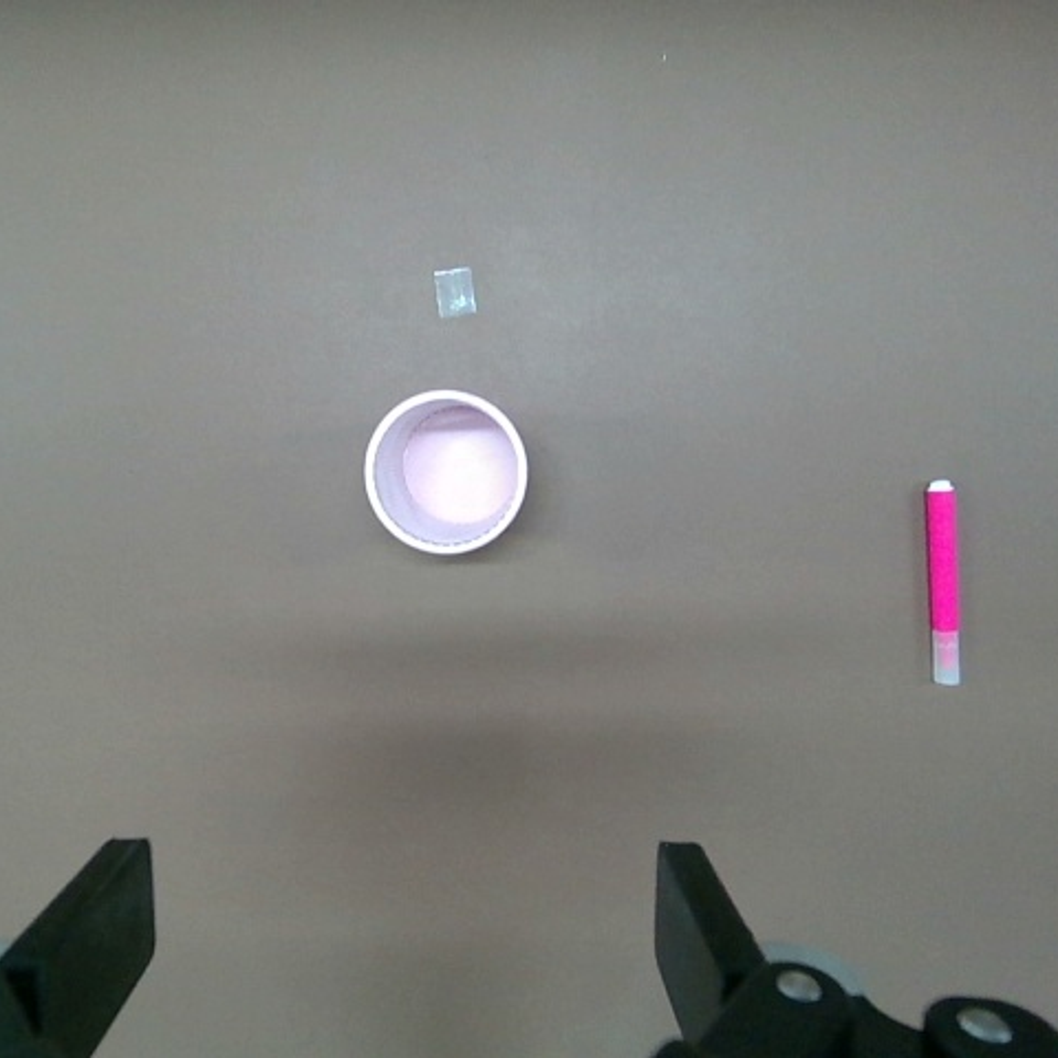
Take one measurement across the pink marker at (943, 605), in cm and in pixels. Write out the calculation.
Real span ≈ 13.6 cm
Edge pixels: (939, 481), (947, 683)
Span in the image = √((947 - 939)² + (683 - 481)²) = 202 px
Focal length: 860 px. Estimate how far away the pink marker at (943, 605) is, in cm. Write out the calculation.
Distance from the camera = focal length · real span / span in the image = 860 · 13.6 / 202 = 57.9 cm
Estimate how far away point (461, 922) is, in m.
0.608
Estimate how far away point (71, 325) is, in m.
0.575
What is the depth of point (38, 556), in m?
0.595
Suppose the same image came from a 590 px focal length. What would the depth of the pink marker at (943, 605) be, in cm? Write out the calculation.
Distance from the camera = focal length · real span / span in the image = 590 · 13.6 / 202 = 39.7 cm
